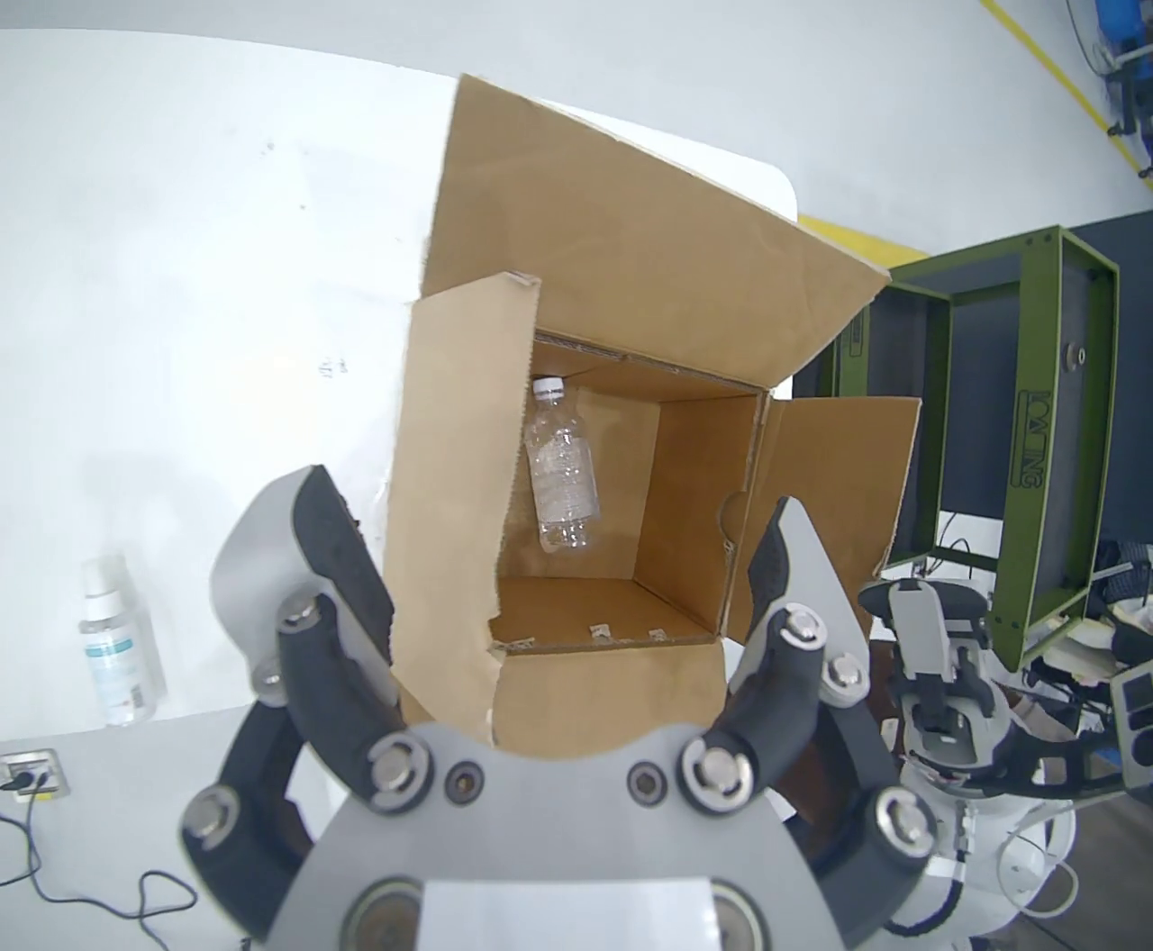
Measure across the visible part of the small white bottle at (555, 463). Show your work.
Actual size ≈ 6.5 cm
Edge pixels: (529, 468), (591, 458)
Apparent size = √((591 − 529)² + (468 − 458)²) = 63 px
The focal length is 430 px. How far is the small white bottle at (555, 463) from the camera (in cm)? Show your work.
Distance from the camera = focal length × actual size / apparent size = 430 × 6.5 / 63 = 44.4 cm
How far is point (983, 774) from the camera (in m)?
0.231
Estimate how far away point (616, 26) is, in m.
1.058
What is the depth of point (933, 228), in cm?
165.3
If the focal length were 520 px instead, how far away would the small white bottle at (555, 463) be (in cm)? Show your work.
Distance from the camera = focal length × actual size / apparent size = 520 × 6.5 / 63 = 53.7 cm
